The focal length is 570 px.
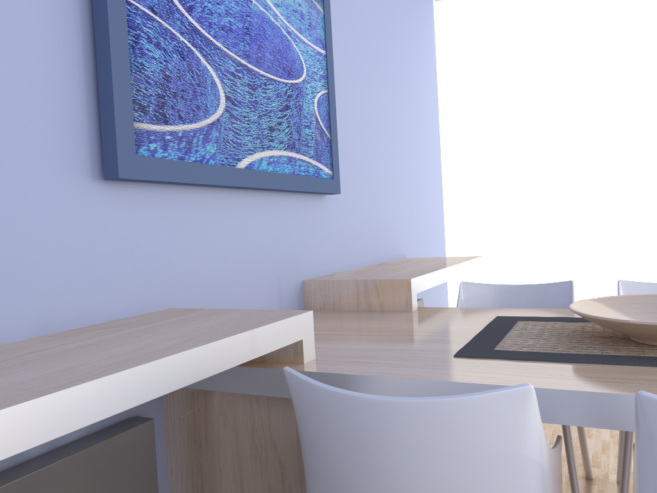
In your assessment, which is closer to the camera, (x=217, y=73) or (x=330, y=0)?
(x=217, y=73)

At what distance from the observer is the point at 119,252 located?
1.47 metres

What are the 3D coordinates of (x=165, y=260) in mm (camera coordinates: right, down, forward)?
(-463, 39, 1620)

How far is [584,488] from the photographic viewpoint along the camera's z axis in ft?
7.12

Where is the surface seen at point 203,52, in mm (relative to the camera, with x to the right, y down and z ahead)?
(-373, -578, 1694)

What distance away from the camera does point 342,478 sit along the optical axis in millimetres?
985

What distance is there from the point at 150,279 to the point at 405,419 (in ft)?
3.04

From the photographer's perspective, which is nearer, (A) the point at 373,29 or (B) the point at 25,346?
(B) the point at 25,346

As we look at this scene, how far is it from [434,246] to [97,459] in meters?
3.04

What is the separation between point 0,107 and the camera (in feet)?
3.93

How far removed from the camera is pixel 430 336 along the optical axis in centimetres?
163

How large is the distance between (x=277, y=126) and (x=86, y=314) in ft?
3.25

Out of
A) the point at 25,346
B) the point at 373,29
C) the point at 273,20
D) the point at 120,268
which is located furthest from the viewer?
the point at 373,29

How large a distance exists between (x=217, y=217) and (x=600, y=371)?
3.89 ft

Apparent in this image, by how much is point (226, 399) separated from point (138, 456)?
25cm

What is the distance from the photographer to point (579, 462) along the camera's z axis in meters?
2.40

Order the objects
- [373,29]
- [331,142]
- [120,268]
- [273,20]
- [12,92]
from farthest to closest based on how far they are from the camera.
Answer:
[373,29], [331,142], [273,20], [120,268], [12,92]

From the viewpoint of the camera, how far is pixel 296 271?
2.27 metres

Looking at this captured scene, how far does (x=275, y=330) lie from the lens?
4.16ft

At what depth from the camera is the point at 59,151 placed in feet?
4.34

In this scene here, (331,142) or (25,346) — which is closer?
(25,346)

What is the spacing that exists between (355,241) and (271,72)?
1027 mm

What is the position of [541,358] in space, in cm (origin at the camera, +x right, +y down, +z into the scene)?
(48, 25, 129)
